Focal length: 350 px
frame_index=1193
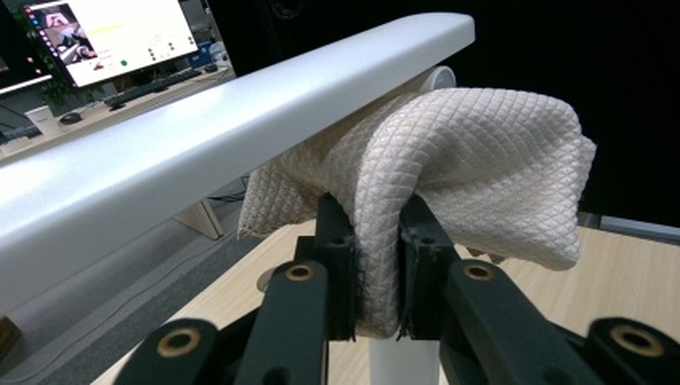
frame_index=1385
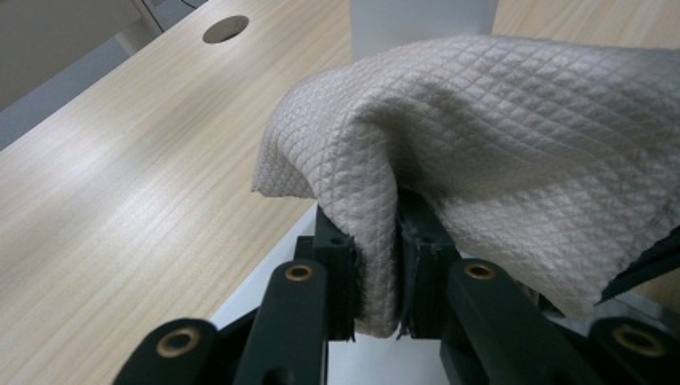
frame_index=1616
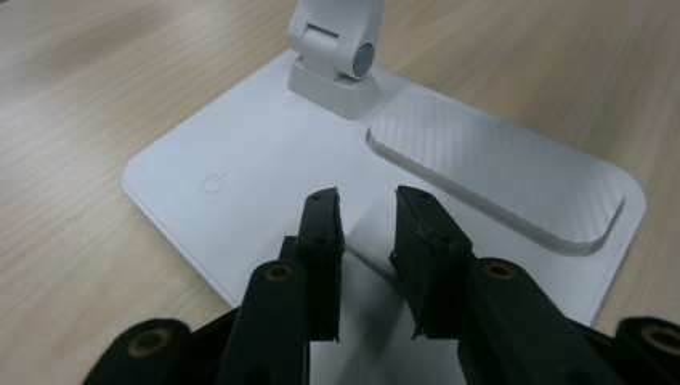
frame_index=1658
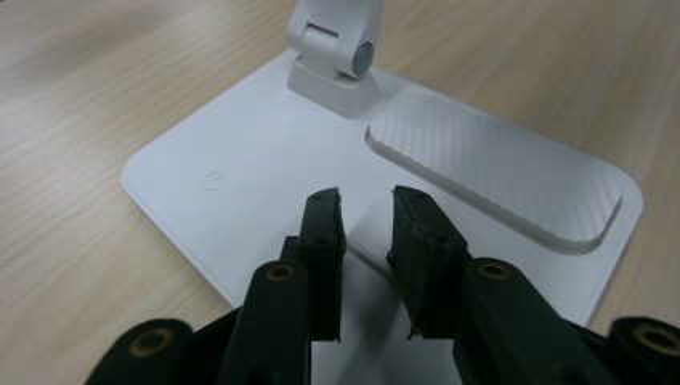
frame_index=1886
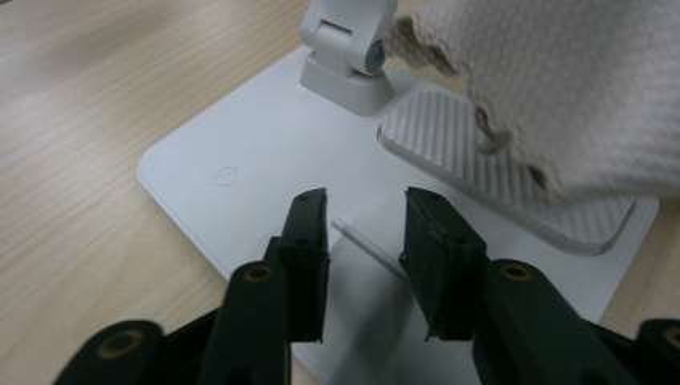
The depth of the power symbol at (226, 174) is 6 inches.
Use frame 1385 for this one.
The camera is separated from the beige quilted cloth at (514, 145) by 3 inches.
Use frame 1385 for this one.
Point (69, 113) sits 13 inches from the camera.
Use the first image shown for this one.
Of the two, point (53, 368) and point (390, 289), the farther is point (53, 368).
